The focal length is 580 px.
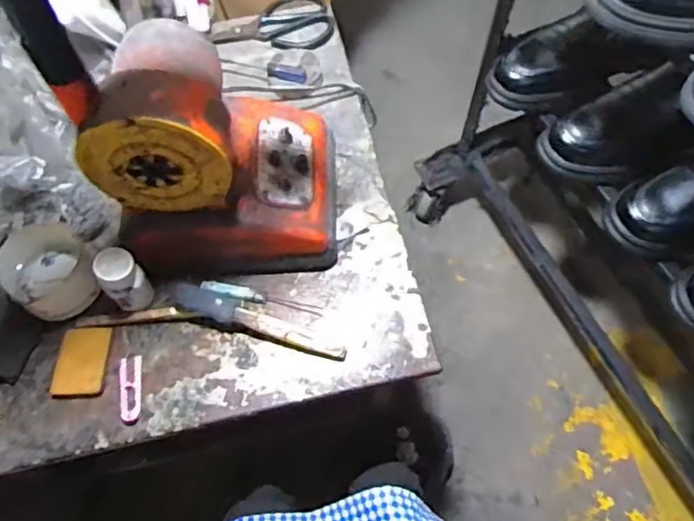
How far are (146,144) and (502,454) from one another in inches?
28.92

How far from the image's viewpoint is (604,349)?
0.89m

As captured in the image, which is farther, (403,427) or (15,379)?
(403,427)

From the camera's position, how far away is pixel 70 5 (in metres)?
0.65

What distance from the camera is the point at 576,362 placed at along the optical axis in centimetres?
99.1

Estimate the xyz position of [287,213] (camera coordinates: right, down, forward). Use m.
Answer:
(-0.063, -0.049, 0.608)

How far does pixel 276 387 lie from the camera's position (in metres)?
0.59

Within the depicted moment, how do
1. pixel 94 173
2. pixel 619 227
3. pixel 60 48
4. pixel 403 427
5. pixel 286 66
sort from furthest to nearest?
pixel 403 427
pixel 286 66
pixel 619 227
pixel 94 173
pixel 60 48

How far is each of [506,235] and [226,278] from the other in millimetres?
613

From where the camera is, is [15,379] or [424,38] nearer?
[15,379]

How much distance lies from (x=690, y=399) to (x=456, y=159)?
0.55m

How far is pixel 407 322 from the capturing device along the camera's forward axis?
24.60 inches

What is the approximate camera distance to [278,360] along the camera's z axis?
2.002ft

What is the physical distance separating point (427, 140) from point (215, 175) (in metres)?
1.18

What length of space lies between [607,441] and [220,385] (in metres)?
0.67

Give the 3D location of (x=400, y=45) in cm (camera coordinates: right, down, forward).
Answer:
(14.1, -56.8, 152.5)

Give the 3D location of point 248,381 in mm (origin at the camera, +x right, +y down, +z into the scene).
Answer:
(-103, 126, 599)

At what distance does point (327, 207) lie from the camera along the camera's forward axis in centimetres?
64.6

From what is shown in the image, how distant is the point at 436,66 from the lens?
1.56 meters

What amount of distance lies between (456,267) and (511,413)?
0.29 metres

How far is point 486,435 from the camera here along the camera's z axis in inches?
37.18

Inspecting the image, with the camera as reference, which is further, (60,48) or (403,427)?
(403,427)

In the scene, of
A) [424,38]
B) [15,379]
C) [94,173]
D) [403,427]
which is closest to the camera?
[94,173]
